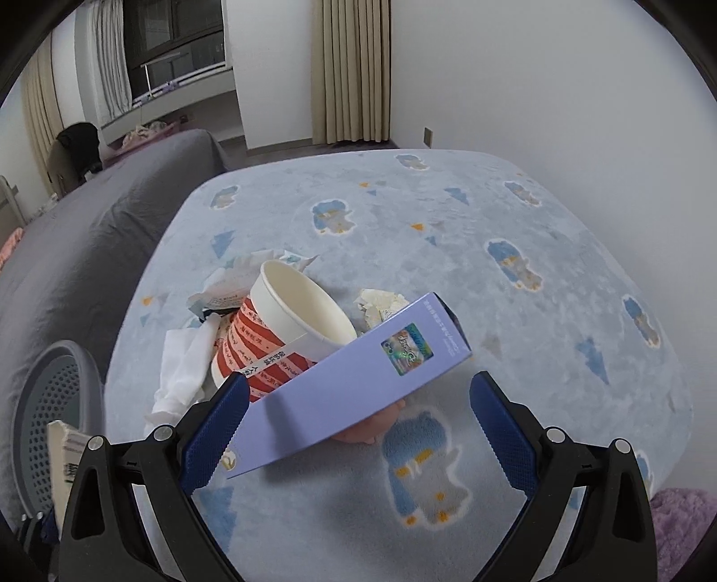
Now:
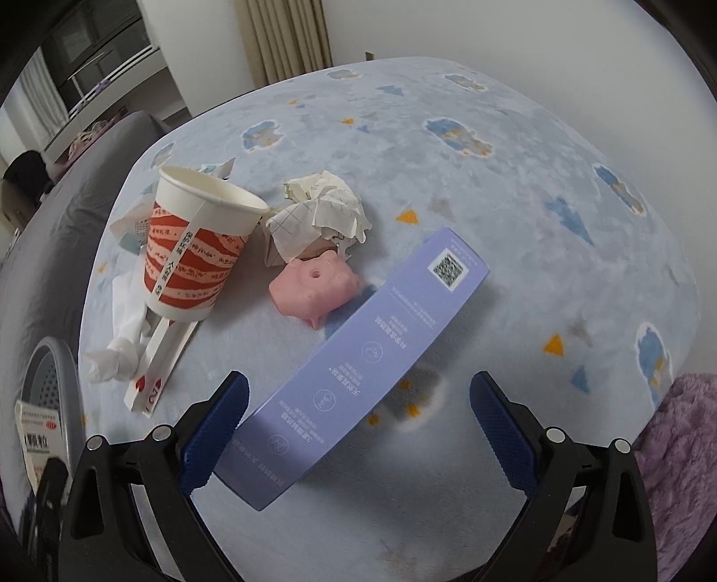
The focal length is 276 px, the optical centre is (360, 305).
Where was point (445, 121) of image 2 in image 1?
[504, 244]
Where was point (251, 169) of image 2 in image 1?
[321, 256]
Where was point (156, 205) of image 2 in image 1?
[250, 304]
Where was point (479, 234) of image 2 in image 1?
[519, 374]
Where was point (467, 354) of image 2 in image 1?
[491, 478]
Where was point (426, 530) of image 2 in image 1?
out of view
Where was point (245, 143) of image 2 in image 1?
[315, 221]
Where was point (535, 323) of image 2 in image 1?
hidden
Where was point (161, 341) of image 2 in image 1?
hidden
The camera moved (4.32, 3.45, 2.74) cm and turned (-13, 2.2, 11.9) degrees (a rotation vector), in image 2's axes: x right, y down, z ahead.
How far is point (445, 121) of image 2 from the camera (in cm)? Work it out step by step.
In image 1: (504, 244)
Lens distortion: too large to triangulate
Depth by eye ≈ 25.4 cm
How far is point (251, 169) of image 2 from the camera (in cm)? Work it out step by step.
In image 1: (321, 256)
Lens distortion: too large to triangulate
Depth by eye ≈ 24.3 cm
